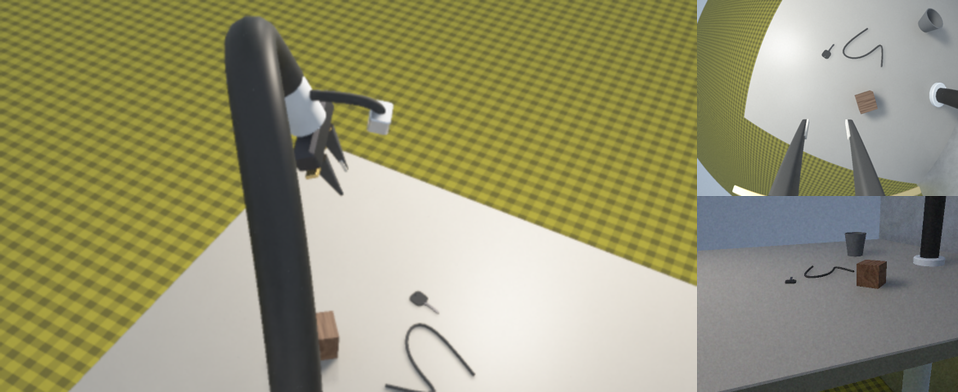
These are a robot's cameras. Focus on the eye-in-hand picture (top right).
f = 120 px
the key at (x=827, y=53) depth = 0.370 m
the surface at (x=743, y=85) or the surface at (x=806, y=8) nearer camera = the surface at (x=806, y=8)
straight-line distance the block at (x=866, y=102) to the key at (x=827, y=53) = 0.192 m
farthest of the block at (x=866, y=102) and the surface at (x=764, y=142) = the surface at (x=764, y=142)
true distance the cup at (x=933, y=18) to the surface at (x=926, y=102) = 0.313 m
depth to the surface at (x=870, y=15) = 0.333 m
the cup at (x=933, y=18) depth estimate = 0.248 m
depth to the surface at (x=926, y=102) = 0.339 m
